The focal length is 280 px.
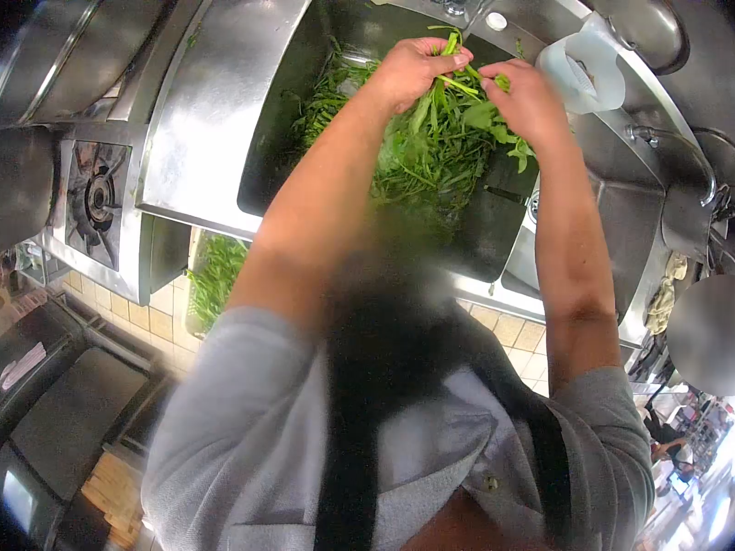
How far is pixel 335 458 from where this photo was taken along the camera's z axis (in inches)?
5.72

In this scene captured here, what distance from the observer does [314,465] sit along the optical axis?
13.0 centimetres

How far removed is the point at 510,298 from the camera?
510 millimetres

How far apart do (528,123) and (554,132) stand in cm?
3.1

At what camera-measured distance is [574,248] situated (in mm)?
243

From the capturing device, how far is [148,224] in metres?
0.480

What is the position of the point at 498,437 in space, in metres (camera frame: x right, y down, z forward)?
(0.092, 0.116, 0.163)

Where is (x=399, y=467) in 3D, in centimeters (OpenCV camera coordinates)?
(1.9, 11.8, 14.4)

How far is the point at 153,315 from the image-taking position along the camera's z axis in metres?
1.349

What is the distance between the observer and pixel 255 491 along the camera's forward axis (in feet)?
0.362

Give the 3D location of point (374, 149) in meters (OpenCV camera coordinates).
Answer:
(0.006, -0.129, 0.271)

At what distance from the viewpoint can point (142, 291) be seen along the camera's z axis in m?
0.517

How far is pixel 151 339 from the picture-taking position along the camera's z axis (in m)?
1.436
